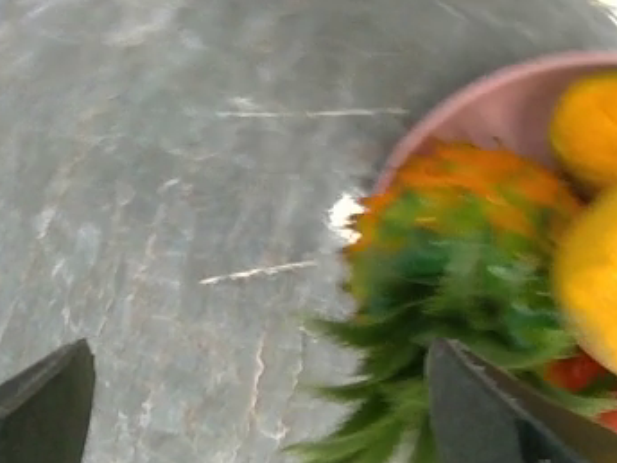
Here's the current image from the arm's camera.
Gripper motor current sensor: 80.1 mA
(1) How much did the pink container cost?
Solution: I can't tell its price from a photo.
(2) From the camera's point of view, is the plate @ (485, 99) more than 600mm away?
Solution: no
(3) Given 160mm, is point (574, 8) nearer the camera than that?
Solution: no
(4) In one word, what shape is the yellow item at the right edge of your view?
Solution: Round
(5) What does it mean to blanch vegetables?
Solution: Boil briefly, then cool in ice water
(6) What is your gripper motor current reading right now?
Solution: 80.1 mA
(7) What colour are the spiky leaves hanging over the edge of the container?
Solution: Green
